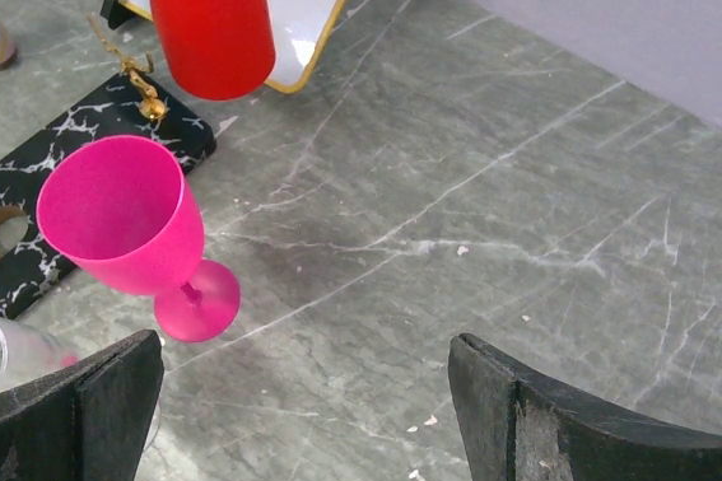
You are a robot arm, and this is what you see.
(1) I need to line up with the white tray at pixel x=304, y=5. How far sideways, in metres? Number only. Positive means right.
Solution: -0.016
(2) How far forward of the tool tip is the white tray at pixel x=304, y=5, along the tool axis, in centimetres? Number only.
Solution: 40.9
